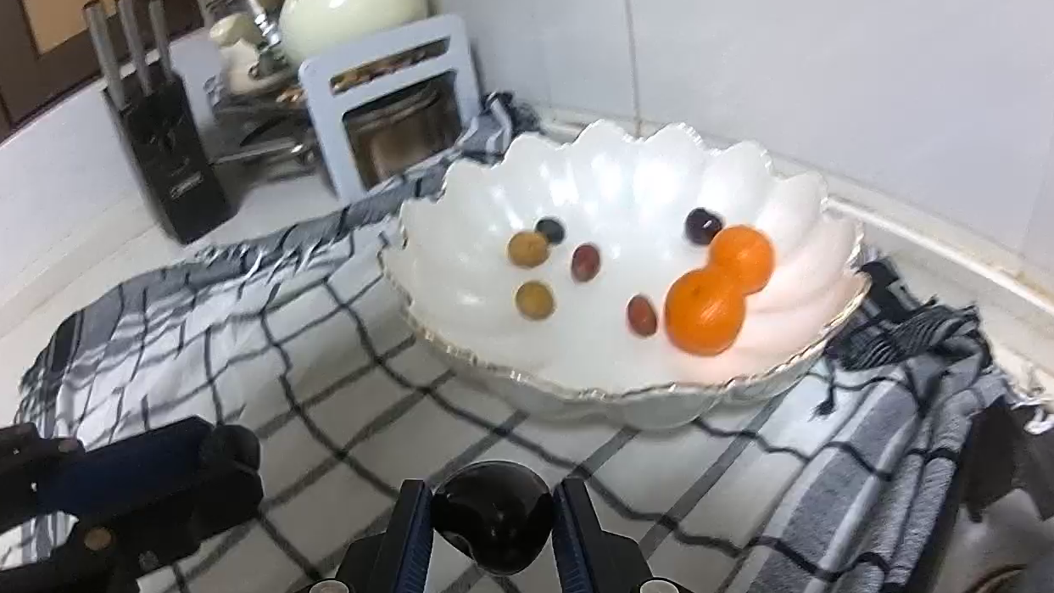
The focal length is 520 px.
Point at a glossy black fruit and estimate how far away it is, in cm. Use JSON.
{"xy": [493, 522], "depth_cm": 11.2}
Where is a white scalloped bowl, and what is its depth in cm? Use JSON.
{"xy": [450, 193], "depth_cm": 35.6}
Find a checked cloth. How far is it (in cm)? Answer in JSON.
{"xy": [331, 362], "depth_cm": 33.3}
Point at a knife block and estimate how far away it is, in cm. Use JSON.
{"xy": [164, 142], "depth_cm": 48.1}
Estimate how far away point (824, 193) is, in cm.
27.5
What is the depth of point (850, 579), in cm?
14.3
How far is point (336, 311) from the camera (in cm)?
37.9
